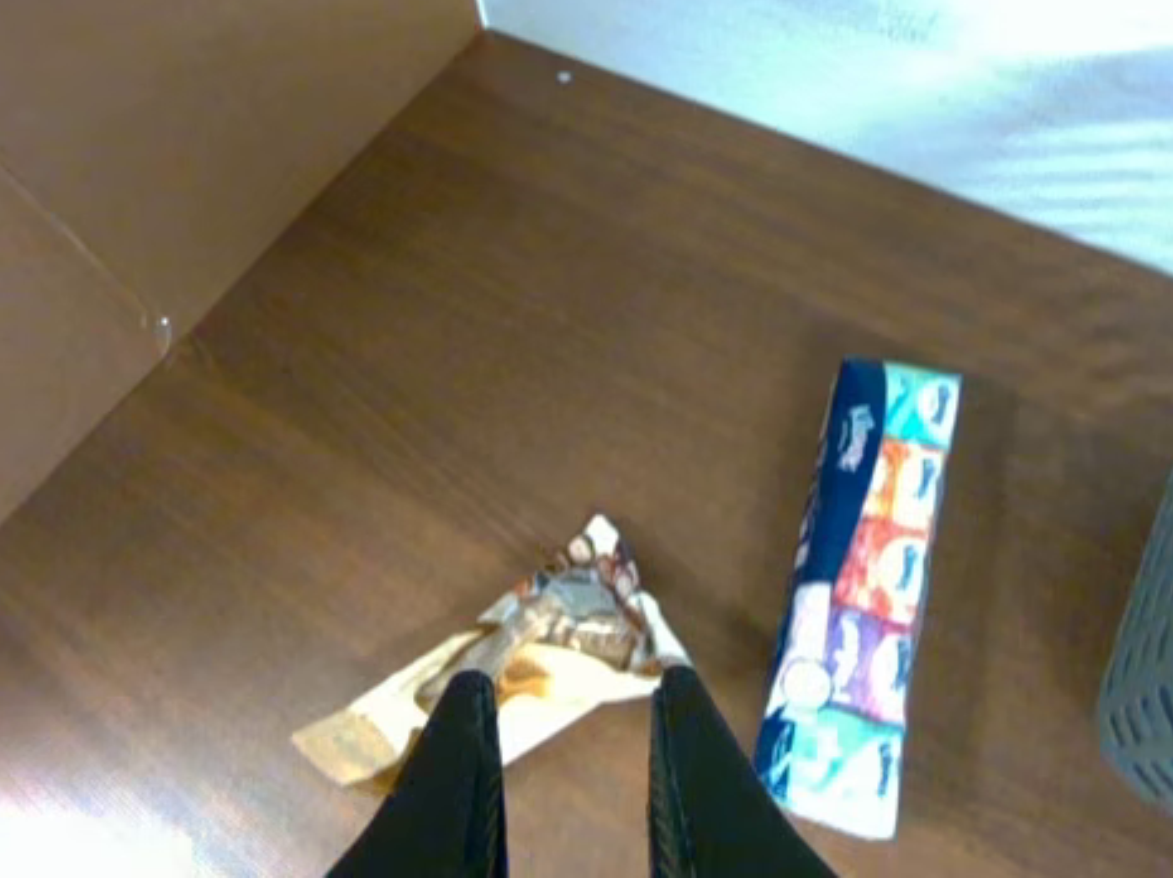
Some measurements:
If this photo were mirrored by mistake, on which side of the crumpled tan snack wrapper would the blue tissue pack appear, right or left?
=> left
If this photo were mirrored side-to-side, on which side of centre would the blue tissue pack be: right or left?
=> left
